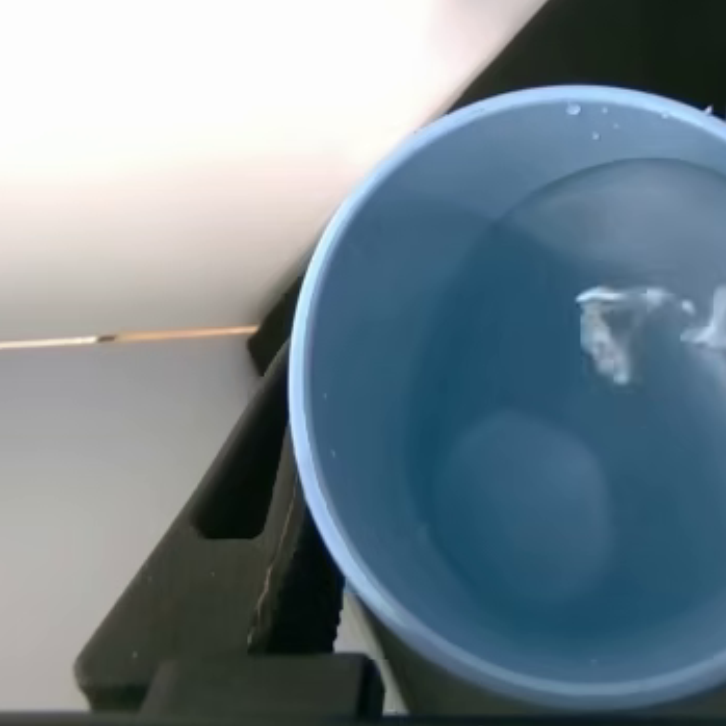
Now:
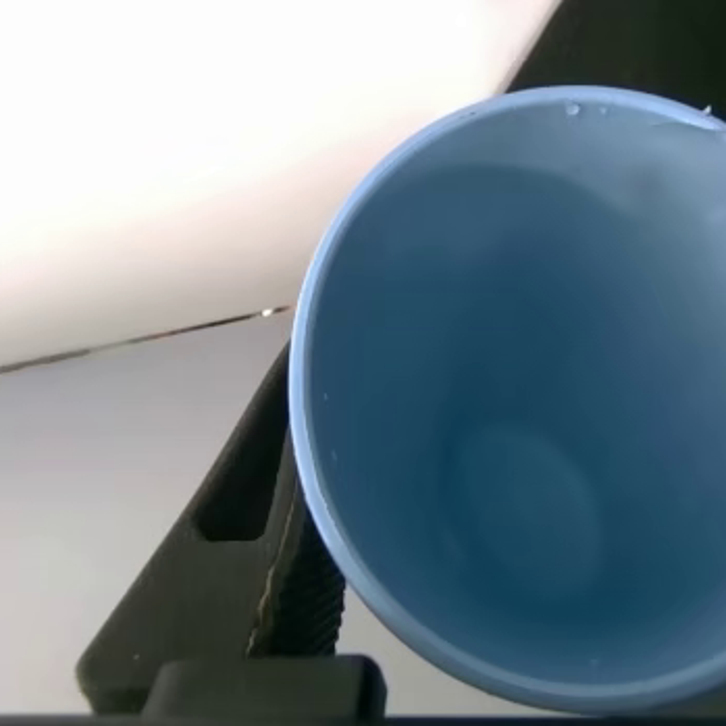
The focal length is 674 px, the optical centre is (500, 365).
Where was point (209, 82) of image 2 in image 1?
[109, 59]
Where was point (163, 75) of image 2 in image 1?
[56, 38]
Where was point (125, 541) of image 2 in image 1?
out of view
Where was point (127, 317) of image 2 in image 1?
out of view
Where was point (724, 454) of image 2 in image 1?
out of view
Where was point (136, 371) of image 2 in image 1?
out of view
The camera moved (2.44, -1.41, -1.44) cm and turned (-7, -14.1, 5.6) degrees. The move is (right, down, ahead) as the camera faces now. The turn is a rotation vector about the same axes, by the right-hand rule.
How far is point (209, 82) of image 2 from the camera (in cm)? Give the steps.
In image 1: (109, 59)
Lens distortion: small
Corrected for the turn = (109, 59) rotated by (7, 14.1, -5.6) degrees = (262, 25)
Shift in y = 25 - 82 = -57 px
Pixels from centre = 25 - 365 = -340 px
Depth = (focal length × move down - pixels from centre × move ahead) / shift = (674 × (-1.41) - (-340) × (-1.44)) / (-57) = (-950.34 - 489.6) / (-57) = -1439.94 / (-57) = 25.3 cm
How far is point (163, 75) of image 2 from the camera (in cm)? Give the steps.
In image 1: (56, 38)
Lens distortion: small
Corrected for the turn = (56, 38) rotated by (7, 14.1, -5.6) degrees = (216, 15)
Shift in y = 15 - 75 = -60 px
Pixels from centre = 15 - 365 = -350 px
Depth = (focal length × move down - pixels from centre × move ahead) / shift = (674 × (-1.41) - (-350) × (-1.44)) / (-60) = (-950.34 - 504) / (-60) = -1454.34 / (-60) = 24.2 cm
